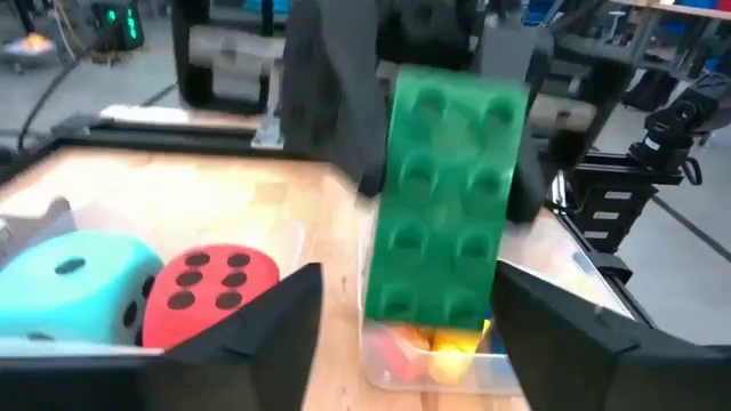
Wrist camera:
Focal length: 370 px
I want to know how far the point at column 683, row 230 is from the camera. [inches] 83.5 inches
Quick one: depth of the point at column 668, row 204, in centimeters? 234.0 centimeters
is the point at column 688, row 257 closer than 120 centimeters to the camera no
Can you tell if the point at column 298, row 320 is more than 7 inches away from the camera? no
